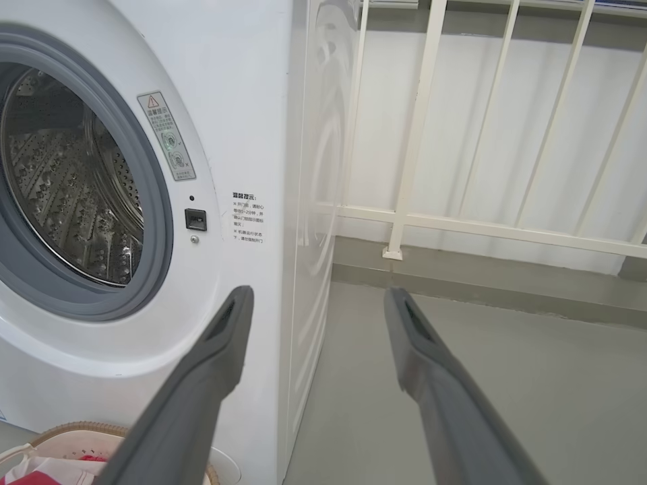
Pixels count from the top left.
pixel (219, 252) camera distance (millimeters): 330
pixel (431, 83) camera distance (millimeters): 941
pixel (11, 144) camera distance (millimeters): 433
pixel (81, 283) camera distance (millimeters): 468
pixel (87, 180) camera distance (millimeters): 629
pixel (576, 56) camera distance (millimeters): 877
